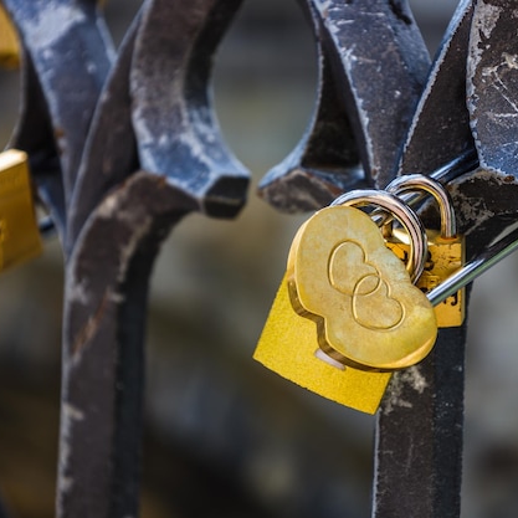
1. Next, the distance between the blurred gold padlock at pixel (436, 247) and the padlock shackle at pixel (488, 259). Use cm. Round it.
2 centimeters or so.
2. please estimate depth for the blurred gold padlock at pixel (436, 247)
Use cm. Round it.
About 50 centimeters.
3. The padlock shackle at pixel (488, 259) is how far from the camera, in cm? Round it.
About 49 centimeters from the camera.
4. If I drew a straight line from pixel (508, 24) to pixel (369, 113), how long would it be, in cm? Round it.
That's roughly 6 centimeters.
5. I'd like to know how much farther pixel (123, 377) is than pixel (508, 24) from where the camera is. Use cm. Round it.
I'd say 15 centimeters.
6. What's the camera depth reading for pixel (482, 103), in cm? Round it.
Around 50 centimeters.
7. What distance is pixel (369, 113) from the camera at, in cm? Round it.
Somewhere near 52 centimeters.
